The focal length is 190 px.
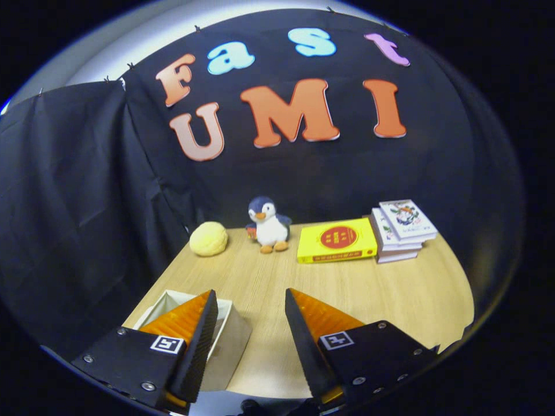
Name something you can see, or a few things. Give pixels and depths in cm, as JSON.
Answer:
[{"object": "wooden table", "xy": [392, 294], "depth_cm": 41.8}, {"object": "toy penguin", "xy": [268, 225], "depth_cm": 71.0}, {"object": "yellow book", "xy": [336, 241], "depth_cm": 63.0}, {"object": "white box", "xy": [233, 331], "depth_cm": 30.1}, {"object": "yellow round plush", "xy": [208, 238], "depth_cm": 70.9}]

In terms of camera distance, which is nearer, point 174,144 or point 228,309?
point 228,309

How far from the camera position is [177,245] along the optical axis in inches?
45.30

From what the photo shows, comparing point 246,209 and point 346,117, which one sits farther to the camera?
point 246,209

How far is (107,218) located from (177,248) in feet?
1.836

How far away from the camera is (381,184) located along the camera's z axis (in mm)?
761

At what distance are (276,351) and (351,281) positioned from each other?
31.5 cm

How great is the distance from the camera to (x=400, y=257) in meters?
0.525

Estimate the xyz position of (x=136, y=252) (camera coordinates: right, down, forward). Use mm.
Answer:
(-828, 300, 870)

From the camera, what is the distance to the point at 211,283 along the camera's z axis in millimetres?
588

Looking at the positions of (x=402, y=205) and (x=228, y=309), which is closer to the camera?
(x=228, y=309)

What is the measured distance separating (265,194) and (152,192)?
0.709 m

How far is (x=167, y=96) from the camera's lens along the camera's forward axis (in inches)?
28.36

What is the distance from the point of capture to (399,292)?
0.419m

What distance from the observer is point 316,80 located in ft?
1.918

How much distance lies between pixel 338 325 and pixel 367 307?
447mm

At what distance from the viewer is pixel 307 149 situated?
76.8 cm

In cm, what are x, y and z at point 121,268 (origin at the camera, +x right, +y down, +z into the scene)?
(-84.5, 38.2, 73.0)
